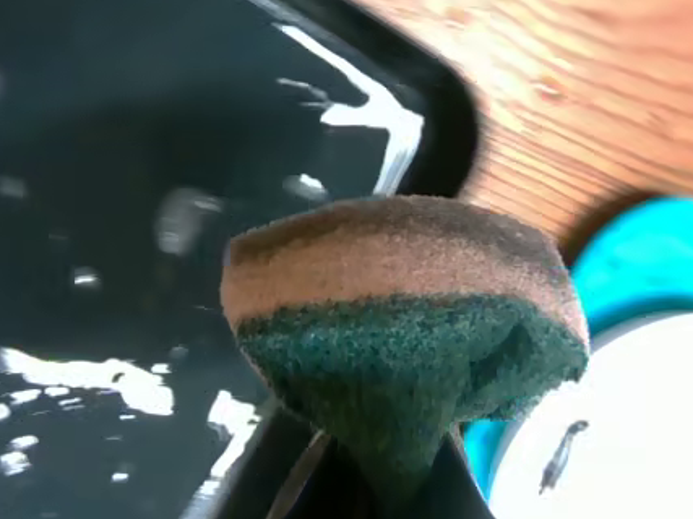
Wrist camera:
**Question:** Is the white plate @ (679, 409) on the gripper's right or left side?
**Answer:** Looks like right.

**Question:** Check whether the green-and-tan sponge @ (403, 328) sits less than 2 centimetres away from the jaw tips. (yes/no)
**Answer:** no

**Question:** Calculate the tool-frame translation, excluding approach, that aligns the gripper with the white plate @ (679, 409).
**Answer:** It's 0.151 metres right and 0.122 metres down in the gripper's frame.

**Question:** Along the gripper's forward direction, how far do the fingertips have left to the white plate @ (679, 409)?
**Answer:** Around 0.136 metres forward.

